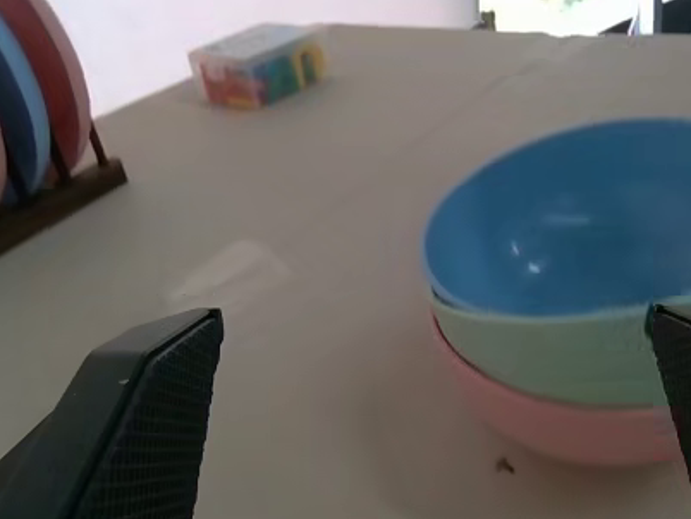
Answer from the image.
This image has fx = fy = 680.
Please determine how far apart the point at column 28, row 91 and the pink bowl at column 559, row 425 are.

436 mm.

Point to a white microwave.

No white microwave in this image.

